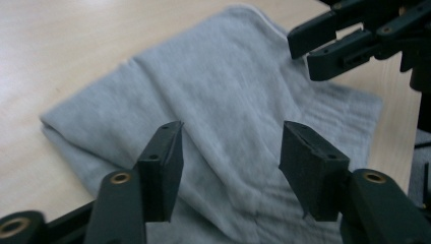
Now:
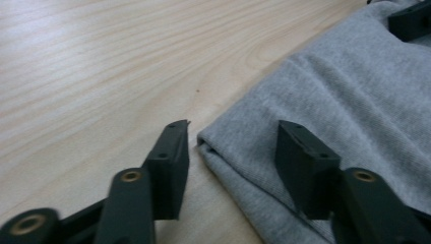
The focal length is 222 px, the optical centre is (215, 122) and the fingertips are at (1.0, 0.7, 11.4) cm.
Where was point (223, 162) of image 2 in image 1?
[59, 136]
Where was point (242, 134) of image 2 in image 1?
[82, 118]
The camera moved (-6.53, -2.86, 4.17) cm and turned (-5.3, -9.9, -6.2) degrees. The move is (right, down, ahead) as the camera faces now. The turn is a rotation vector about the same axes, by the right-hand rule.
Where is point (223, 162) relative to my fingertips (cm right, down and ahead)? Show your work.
Match in image 1: (59, 136)
Lens distortion: small
With the camera's turn undone = (59, 136) rotated by (5.3, 9.9, 6.2) degrees = (111, 102)
Shift in x = 111 − 223 = -112 px
Pixels from centre = 111 − 215 = -104 px
Depth = (focal length × move right − pixels from centre × move ahead) ÷ shift = (222 × (-6.53) − (-104) × 4.17) ÷ (-112) = (-1449.66 − (-433.68)) ÷ (-112) = -1015.98 ÷ (-112) = 9.1 cm
Right of the camera = (x − centre x) × depth ÷ focal length = (223 − 215) × 9.1 ÷ 222 = 0.3 cm
Down from the camera = (y − centre y) × depth ÷ focal length = (162 − 122) × 9.1 ÷ 222 = 1.6 cm
From the fingertips = (right, down, depth) − fingertips = (0.3, 1.6, 9.1) − (1.0, 0.7, 11.4) = (-0.7, 0.9, -2.3) cm
Between the fingers? yes
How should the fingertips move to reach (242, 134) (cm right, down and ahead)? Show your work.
Match in image 1: (82, 118)
Lens distortion: small
With the camera's turn undone = (82, 118) rotated by (5.3, 9.9, 6.2) degrees = (131, 87)
Shift in x = 131 − 242 = -111 px
Pixels from centre = 131 − 215 = -84 px
Depth = (focal length × move right − pixels from centre × move ahead) ÷ shift = (222 × (-6.53) − (-84) × 4.17) ÷ (-111) = (-1449.66 − (-350.28)) ÷ (-111) = -1099.38 ÷ (-111) = 9.9 cm
Right of the camera = (x − centre x) × depth ÷ focal length = (242 − 215) × 9.9 ÷ 222 = 1.2 cm
Down from the camera = (y − centre y) × depth ÷ focal length = (134 − 122) × 9.9 ÷ 222 = 0.5 cm
From the fingertips = (right, down, depth) − fingertips = (1.2, 0.5, 9.9) − (1.0, 0.7, 11.4) = (0.2, -0.2, -1.5) cm
Between the fingers? yes
